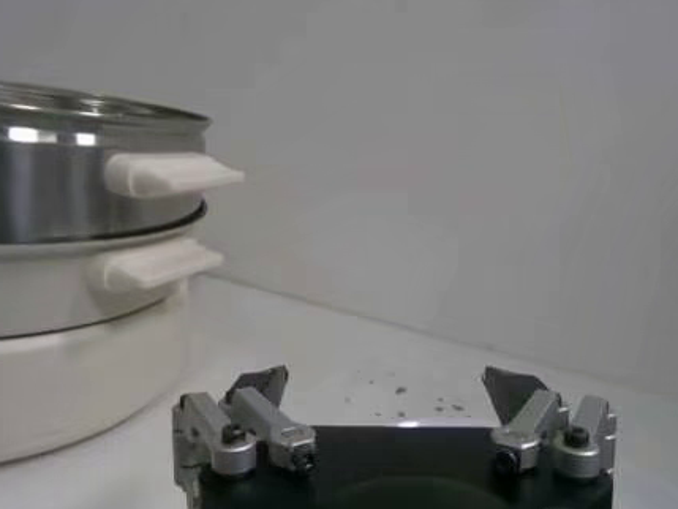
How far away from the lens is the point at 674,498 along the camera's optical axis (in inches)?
15.10

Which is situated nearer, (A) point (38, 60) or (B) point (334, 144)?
(B) point (334, 144)

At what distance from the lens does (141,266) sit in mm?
311

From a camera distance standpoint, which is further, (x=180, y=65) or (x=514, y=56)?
(x=180, y=65)

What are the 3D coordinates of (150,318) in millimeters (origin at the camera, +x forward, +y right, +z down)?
(369, -132, 45)

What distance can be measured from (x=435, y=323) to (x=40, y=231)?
0.442 m

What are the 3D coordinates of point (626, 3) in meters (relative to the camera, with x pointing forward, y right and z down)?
(0.486, 0.280, -0.243)

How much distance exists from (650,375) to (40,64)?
88.1 cm

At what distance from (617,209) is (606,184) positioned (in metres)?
0.029

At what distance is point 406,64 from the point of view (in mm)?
569

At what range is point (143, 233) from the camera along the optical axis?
331 mm

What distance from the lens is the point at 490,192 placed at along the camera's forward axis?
1.854ft

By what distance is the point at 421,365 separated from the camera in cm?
53.8

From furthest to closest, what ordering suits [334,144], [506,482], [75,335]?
[334,144], [75,335], [506,482]

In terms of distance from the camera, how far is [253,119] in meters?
0.647

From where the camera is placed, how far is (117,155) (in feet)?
0.989

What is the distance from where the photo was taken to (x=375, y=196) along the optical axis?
2.003 ft

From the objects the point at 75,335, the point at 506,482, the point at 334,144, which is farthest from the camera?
the point at 334,144

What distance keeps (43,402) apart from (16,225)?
0.367 feet

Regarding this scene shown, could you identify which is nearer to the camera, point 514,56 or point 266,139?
point 514,56

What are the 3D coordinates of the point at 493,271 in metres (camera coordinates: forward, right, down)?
(0.581, 0.177, 0.019)

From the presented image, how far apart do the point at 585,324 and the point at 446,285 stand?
15.9 centimetres

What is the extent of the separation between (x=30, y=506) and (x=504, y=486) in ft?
0.950
